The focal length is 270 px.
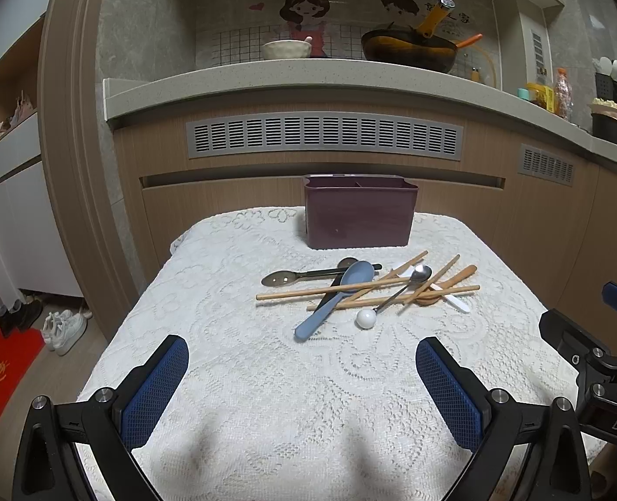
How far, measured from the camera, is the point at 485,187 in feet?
1.761

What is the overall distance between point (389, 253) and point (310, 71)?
0.359 m

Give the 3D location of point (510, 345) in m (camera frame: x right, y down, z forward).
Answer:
(0.235, 0.108, 0.234)

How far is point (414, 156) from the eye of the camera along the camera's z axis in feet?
1.690

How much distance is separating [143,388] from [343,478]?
0.160 m

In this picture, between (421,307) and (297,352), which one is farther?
(421,307)

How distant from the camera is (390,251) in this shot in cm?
43.8

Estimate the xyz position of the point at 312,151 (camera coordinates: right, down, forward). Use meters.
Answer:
(0.009, -0.197, 0.514)

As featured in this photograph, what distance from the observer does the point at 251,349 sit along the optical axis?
255mm

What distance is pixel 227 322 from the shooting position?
0.956 feet

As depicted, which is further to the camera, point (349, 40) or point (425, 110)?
point (349, 40)

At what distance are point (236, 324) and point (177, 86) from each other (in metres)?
0.465

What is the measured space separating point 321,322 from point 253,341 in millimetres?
78

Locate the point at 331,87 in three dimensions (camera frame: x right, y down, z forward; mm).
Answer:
(46, -313, 449)

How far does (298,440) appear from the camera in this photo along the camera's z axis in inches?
6.72

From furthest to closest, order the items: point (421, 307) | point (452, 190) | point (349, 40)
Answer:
point (349, 40)
point (452, 190)
point (421, 307)

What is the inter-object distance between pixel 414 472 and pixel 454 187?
569mm

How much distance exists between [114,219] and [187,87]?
1.125 feet

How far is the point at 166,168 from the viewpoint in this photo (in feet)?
1.712

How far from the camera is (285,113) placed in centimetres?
47.6

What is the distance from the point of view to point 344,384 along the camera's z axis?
0.219m

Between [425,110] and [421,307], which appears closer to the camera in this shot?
[421,307]

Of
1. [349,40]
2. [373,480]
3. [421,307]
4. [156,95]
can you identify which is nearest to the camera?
[373,480]
